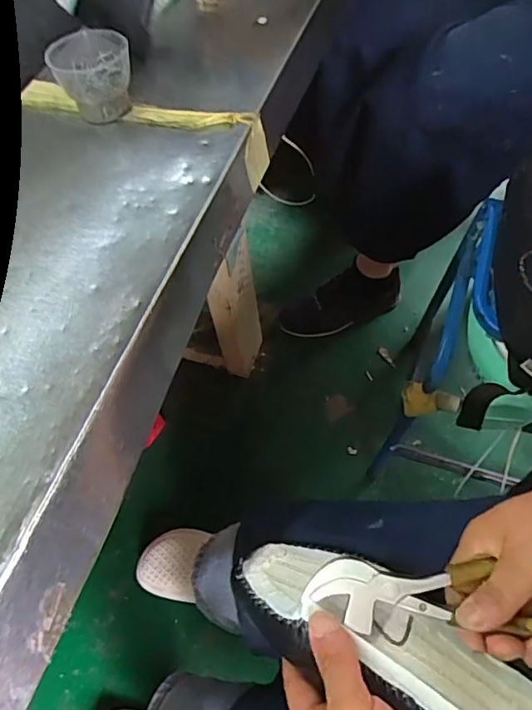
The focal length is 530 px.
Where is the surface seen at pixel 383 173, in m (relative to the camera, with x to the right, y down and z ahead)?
(0.205, -0.317, 0.925)

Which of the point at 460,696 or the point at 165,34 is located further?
the point at 165,34

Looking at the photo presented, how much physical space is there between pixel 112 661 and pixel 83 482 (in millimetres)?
725

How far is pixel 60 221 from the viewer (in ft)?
1.278

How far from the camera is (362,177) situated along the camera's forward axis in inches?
37.38

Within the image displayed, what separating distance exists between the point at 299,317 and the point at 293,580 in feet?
2.605

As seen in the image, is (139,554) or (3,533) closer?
(3,533)

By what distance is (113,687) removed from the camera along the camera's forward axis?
0.843 meters

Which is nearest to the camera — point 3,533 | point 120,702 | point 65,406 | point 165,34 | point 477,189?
point 3,533

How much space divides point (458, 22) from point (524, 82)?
12.3cm

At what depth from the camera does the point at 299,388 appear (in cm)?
108.9

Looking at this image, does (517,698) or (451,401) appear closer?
(517,698)

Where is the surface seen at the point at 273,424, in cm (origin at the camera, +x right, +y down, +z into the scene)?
(1.4, 13.7, 104.4)

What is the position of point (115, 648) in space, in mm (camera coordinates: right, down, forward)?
(-248, 482, 871)

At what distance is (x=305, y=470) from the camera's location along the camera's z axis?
1.003m

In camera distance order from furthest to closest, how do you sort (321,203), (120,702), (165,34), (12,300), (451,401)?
(321,203) → (120,702) → (451,401) → (165,34) → (12,300)

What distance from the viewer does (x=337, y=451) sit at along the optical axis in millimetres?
1008

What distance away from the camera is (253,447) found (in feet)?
3.374

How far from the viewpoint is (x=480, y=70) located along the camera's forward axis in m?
0.694

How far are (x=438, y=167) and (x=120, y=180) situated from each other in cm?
65.2

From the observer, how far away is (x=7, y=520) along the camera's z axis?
27.9 centimetres

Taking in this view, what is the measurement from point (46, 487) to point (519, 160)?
88.2 cm

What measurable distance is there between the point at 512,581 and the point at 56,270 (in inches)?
13.96
